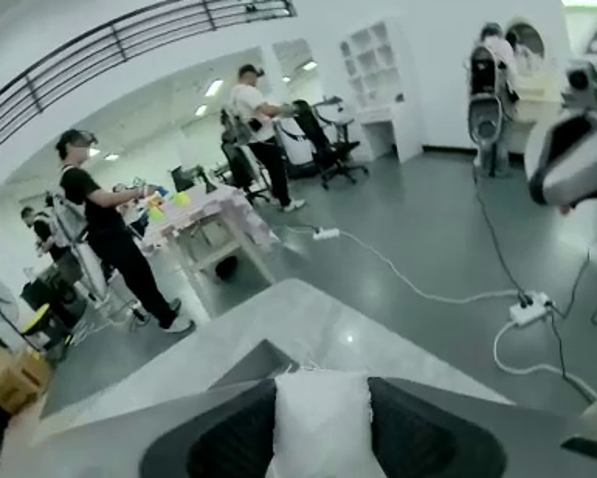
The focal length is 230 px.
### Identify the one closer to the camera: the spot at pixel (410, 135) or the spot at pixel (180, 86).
The spot at pixel (410, 135)

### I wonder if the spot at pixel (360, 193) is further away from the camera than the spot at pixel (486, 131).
Yes

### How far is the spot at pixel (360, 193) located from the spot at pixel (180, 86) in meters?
About 3.61 m

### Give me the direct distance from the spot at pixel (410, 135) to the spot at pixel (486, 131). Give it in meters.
About 1.38 m

